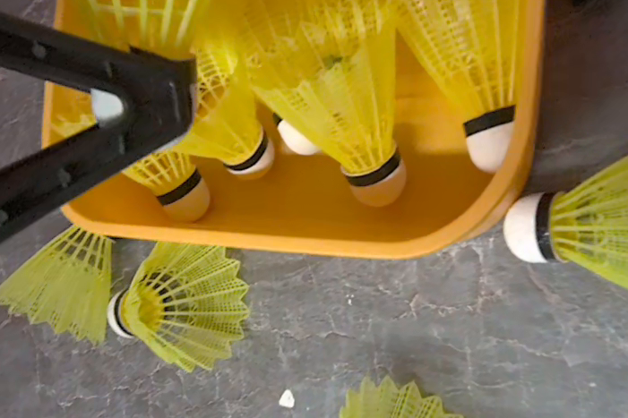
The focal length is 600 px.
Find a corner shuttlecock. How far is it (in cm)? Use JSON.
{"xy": [180, 307], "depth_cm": 33.6}
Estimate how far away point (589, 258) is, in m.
0.223
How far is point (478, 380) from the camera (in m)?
0.267
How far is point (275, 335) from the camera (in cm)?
31.5
